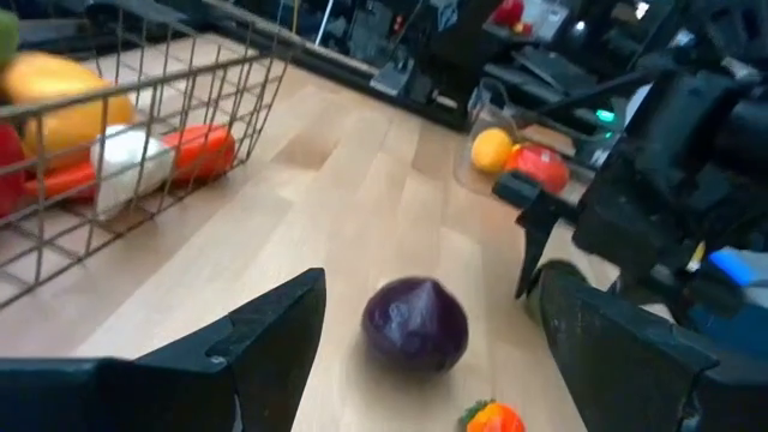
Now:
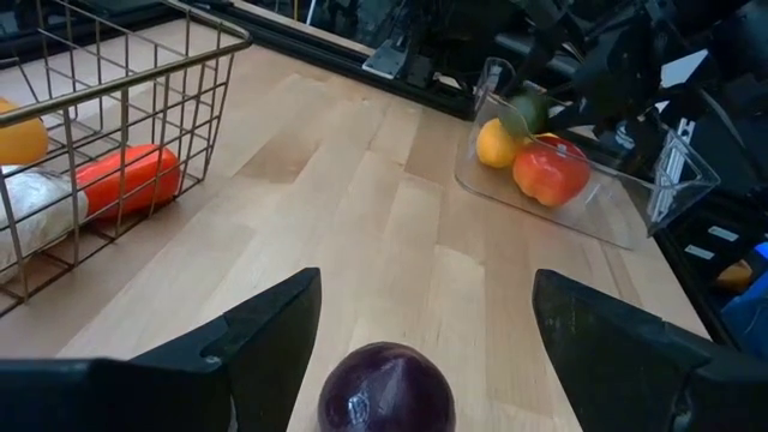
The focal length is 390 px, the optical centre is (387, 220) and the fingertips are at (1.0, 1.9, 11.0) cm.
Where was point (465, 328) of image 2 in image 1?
[467, 288]
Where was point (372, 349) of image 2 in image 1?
[404, 279]
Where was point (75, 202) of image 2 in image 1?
[172, 157]
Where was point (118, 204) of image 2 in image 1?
[194, 167]
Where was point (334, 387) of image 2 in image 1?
[378, 299]
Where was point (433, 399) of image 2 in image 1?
[454, 316]
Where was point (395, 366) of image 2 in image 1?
[425, 288]
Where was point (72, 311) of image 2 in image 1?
[157, 248]
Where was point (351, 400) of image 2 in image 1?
[393, 307]
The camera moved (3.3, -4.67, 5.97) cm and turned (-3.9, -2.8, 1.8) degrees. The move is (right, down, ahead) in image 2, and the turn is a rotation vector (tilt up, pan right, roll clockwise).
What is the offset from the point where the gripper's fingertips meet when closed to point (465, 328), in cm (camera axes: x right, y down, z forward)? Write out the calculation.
In image 1: (467, 288)
Lens distortion: small
Corrected for the turn = (467, 288) rotated by (3.9, 2.8, -1.8) degrees = (488, 259)
Disparity in y = 259 - 328 = -69 px
Pixels from centre = 259 - 220 = 39 px
Depth = (focal length · move down - pixels from centre · move ahead) / disparity = (390 · (-4.67) - 39 · 5.97) / (-69) = (-1821.3 - 232.83) / (-69) = -2054.13 / (-69) = 29.8 cm
Right of the camera = (x - centre x) · depth / focal length = (465 - 387) · 29.8 / 390 = 6.0 cm
Down from the camera = (y - centre y) · depth / focal length = (328 - 220) · 29.8 / 390 = 8.3 cm
Offset = (right, down, depth) - fingertips = (6.0, 8.3, 29.8) - (1.0, 1.9, 11.0) = (5.0, 6.4, 18.8) cm
Would the fingertips close on that exact spot? no
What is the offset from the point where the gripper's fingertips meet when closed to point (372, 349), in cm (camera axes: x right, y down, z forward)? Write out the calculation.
In image 1: (404, 279)
Lens distortion: small
Corrected for the turn = (404, 279) rotated by (3.9, 2.8, -1.8) degrees = (424, 251)
Disparity in y = 251 - 349 = -98 px
Pixels from centre = 251 - 220 = 31 px
Depth = (focal length · move down - pixels from centre · move ahead) / disparity = (390 · (-4.67) - 31 · 5.97) / (-98) = (-1821.3 - 185.07) / (-98) = -2006.37 / (-98) = 20.5 cm
Right of the camera = (x - centre x) · depth / focal length = (372 - 387) · 20.5 / 390 = -0.8 cm
Down from the camera = (y - centre y) · depth / focal length = (349 - 220) · 20.5 / 390 = 6.8 cm
Offset = (right, down, depth) - fingertips = (-0.8, 6.8, 20.5) - (1.0, 1.9, 11.0) = (-1.8, 4.9, 9.5) cm
Would the fingertips close on that exact spot? no
